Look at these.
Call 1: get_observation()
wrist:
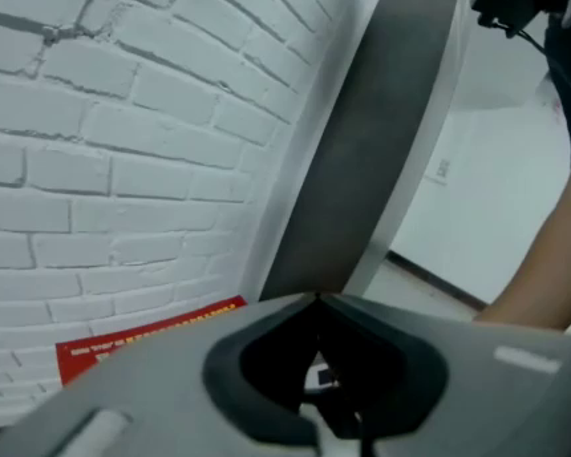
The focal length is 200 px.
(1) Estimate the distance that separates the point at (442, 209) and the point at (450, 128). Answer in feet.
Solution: Approx. 3.7 ft
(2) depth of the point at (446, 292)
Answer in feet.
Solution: Approx. 7.2 ft
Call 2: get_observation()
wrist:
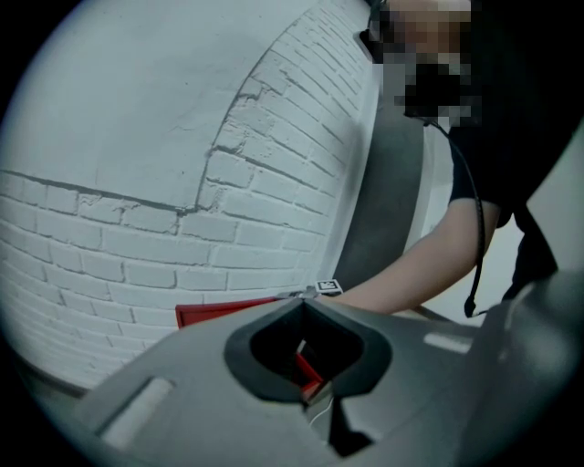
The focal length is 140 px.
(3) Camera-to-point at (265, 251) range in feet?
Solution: Approx. 1.2 ft
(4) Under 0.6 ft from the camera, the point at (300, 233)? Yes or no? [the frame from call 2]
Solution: No
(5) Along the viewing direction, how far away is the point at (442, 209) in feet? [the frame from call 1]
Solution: Approx. 7.1 ft
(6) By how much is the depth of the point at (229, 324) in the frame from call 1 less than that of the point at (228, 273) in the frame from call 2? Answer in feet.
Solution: 0.7 ft
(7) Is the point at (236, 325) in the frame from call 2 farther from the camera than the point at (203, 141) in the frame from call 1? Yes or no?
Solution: No
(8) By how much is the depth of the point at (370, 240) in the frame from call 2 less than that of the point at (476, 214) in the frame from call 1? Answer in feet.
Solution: 4.8 ft
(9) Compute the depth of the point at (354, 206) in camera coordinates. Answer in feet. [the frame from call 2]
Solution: Approx. 1.6 ft
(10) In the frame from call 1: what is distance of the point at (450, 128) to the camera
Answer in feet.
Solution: Approx. 6.4 ft
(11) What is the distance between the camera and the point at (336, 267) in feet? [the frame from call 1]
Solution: Approx. 1.4 ft
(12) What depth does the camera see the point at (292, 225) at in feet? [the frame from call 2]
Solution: Approx. 1.3 ft
